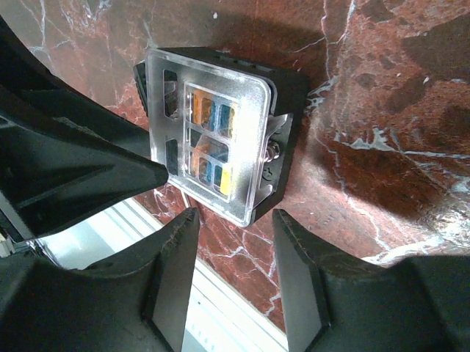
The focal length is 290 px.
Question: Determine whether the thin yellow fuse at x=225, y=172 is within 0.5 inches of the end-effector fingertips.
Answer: no

